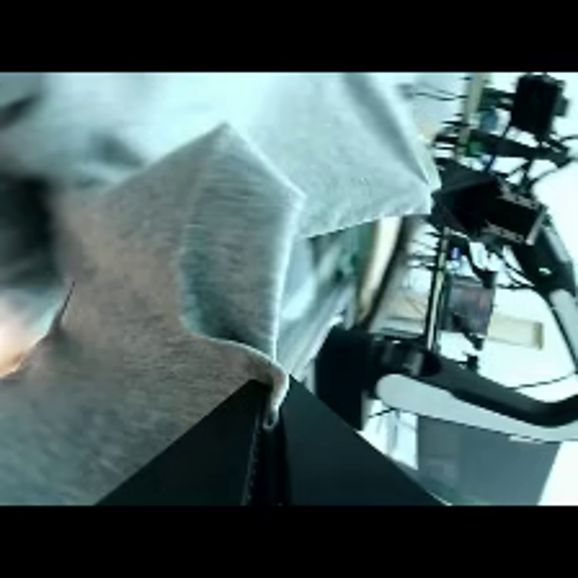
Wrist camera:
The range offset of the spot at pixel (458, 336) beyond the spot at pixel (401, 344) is 2750 mm.
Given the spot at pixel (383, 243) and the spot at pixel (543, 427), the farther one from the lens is the spot at pixel (383, 243).
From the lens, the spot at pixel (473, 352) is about 3640 mm away.
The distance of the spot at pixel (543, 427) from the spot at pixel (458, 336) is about 2899 mm.
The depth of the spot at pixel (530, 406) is 813 mm.
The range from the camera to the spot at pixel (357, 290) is 1027 mm.
